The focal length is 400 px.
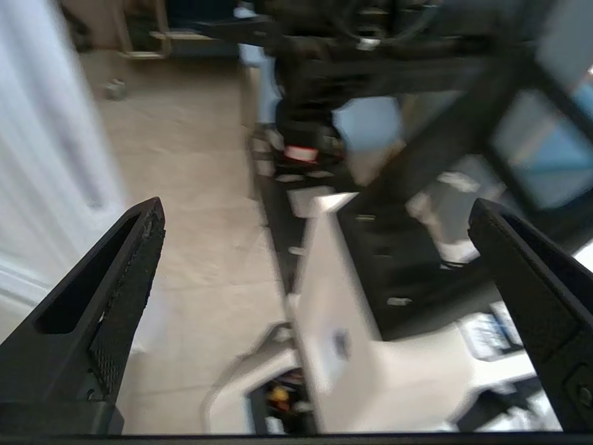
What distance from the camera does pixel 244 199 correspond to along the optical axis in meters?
1.658

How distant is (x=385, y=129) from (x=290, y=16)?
3.335 feet

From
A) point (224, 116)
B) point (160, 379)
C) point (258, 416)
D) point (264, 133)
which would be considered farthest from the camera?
point (224, 116)

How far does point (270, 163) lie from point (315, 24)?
0.722 feet

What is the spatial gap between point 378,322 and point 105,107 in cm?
192.8

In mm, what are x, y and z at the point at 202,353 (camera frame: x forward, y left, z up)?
(1259, 298, -413)

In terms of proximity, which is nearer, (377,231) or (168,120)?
(377,231)

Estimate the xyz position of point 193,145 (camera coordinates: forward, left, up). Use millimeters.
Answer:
(1789, 463, 345)

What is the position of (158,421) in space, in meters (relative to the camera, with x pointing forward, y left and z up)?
(1.120, 0.391, -0.564)

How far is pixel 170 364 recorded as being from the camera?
1.220m

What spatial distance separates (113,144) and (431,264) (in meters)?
1.737

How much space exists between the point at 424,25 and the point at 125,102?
1.708 m

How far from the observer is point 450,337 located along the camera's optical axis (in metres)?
0.234

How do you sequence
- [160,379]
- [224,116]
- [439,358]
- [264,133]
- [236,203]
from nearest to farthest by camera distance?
1. [439,358]
2. [264,133]
3. [160,379]
4. [236,203]
5. [224,116]

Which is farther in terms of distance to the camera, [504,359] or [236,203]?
[236,203]

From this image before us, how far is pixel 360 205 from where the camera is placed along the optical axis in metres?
0.261

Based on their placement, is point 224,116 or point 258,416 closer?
point 258,416

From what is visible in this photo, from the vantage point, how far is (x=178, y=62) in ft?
6.912

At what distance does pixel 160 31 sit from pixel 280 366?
1.577 m

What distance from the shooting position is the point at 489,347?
0.417 m

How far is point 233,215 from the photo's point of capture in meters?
1.604

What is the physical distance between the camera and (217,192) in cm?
165.7

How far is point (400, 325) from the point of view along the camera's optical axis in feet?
0.722
